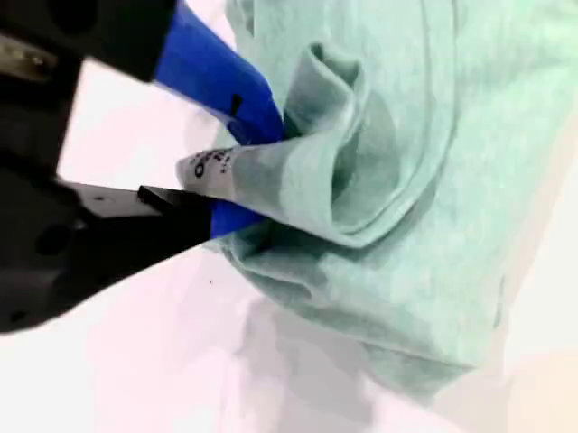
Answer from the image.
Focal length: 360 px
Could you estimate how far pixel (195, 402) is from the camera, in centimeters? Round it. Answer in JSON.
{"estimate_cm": 15}

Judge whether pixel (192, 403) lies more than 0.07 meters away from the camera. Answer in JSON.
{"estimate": true}

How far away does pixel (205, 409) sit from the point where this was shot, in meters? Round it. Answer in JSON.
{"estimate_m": 0.15}

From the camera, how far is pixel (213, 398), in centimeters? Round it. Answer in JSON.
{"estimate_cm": 14}

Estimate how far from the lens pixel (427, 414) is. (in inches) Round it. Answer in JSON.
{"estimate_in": 4}

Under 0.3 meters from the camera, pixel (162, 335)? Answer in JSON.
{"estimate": true}

